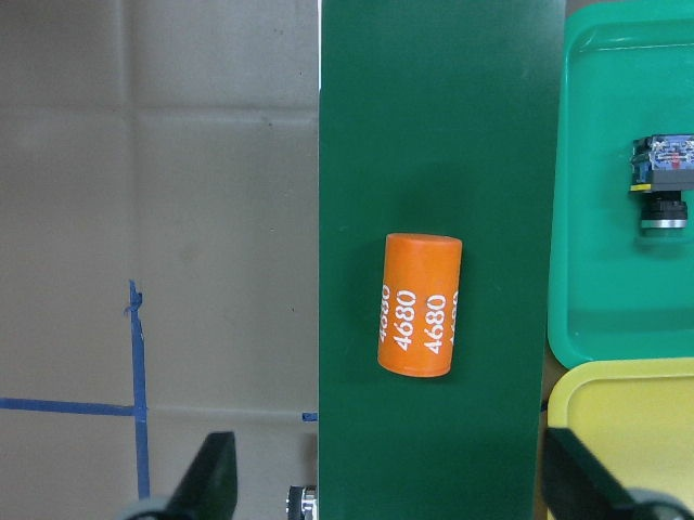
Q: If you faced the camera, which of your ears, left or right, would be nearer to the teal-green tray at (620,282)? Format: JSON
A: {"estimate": "left"}
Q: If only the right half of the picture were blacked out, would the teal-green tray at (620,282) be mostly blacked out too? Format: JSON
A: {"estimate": "yes"}
